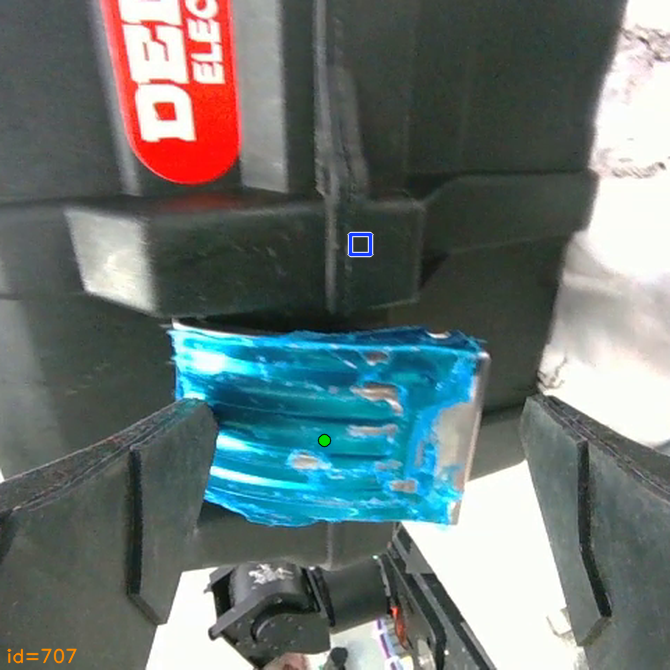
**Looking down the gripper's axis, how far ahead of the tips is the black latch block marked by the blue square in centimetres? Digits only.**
1.9

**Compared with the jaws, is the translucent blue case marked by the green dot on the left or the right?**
left

